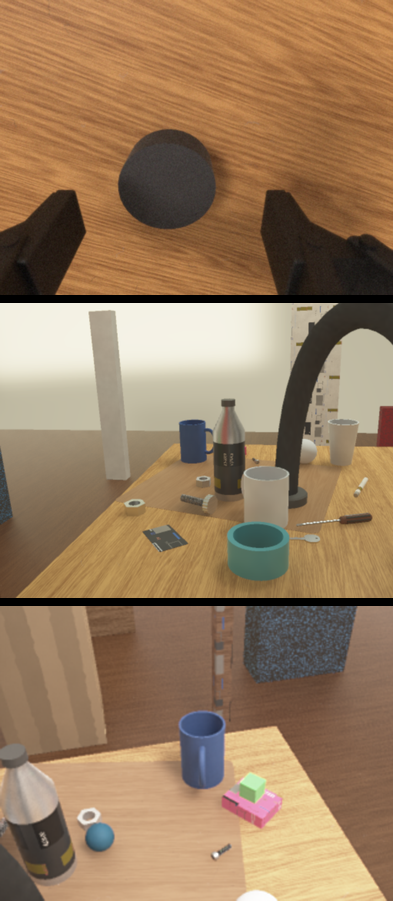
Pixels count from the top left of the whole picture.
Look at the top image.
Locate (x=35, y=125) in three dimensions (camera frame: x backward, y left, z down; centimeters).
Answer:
(-14.0, 8.5, -1.2)

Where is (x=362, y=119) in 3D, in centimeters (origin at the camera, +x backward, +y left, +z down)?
(-14.4, -9.0, -1.5)

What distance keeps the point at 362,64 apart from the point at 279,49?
0.044 metres

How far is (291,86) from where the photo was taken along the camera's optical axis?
137mm

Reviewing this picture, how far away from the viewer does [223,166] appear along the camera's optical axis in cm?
15.2

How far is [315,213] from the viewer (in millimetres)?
165

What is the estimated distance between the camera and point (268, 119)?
5.63 inches

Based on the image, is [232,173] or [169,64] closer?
[169,64]

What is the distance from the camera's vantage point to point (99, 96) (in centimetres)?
13.6

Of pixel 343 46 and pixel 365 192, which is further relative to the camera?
pixel 365 192

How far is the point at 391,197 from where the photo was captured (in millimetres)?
163

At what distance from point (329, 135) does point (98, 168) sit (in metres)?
0.131

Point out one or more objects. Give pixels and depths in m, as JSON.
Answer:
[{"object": "cylinder", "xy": [167, 180], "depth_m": 0.129}]

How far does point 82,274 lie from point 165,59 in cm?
15.0

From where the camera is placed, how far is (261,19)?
12.5 cm

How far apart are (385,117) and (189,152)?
110 mm

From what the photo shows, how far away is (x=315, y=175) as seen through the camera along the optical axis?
156mm
